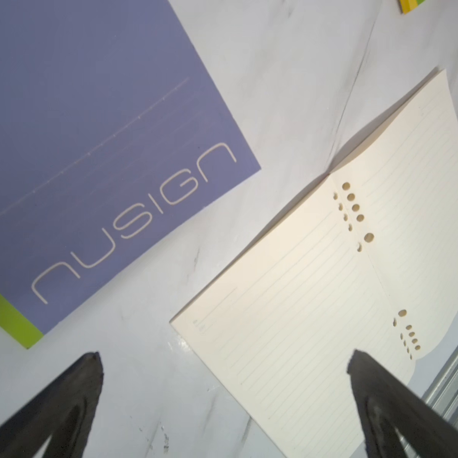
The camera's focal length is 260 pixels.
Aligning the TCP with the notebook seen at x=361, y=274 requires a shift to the right.
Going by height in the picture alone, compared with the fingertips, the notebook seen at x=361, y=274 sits higher.
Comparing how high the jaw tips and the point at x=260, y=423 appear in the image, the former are higher.
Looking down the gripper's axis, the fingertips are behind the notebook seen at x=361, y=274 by 0.109 m.
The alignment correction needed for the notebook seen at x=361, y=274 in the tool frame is 0.111 m to the right and 0.042 m down.
